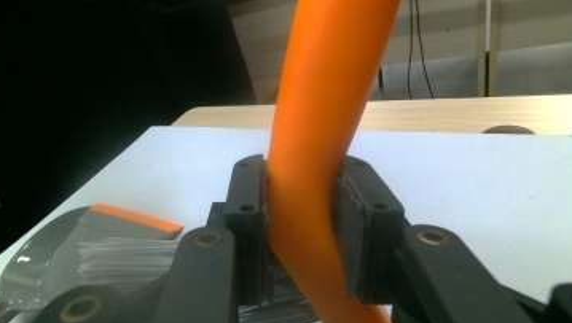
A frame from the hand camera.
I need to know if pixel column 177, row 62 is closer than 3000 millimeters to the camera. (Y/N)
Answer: Y
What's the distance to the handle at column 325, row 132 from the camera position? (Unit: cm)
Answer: Around 8.3 centimeters
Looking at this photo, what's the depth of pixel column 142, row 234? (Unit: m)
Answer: Around 0.372 meters
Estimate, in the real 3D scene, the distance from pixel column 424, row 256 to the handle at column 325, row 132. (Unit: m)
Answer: Around 0.034 meters
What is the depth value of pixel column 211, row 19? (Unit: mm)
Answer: Around 1207 millimeters
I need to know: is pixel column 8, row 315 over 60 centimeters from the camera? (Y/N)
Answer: N
